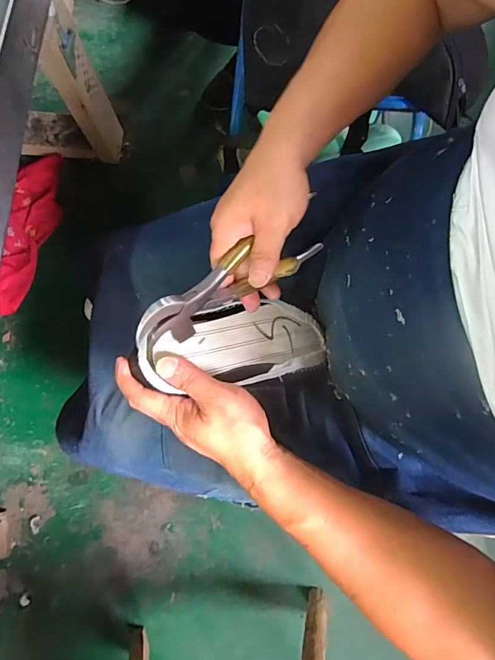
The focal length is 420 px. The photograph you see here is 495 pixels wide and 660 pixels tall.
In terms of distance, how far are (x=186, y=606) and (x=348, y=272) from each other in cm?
88.8

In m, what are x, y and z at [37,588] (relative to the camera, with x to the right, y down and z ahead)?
(-0.469, 0.557, 0.971)

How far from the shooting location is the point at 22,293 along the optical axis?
40.65 inches

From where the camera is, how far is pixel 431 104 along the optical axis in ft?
1.90

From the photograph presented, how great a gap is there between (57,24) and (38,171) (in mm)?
434

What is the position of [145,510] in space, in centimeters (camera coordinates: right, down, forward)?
(-23.8, 39.9, 99.6)

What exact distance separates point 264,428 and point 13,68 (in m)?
0.41

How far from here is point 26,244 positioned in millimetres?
1034

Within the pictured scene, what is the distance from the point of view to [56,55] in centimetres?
66.3

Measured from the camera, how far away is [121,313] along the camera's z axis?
1.701 ft

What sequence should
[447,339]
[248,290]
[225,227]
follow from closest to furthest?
[447,339]
[225,227]
[248,290]

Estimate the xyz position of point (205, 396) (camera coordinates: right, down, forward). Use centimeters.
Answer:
(-3.5, 4.9, 33.7)

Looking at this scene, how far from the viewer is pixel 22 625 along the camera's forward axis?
0.96 m

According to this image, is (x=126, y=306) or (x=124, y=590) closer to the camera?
(x=126, y=306)

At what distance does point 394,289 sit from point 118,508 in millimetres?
896

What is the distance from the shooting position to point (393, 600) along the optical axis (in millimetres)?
311

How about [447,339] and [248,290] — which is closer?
[447,339]

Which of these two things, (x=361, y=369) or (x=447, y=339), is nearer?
(x=447, y=339)

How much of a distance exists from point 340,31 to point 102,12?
118.2cm

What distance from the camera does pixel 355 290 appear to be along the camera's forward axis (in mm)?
374

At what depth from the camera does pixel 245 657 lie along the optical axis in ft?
3.12

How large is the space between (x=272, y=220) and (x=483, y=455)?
23.6cm

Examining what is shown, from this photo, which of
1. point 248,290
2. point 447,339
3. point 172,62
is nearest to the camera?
point 447,339
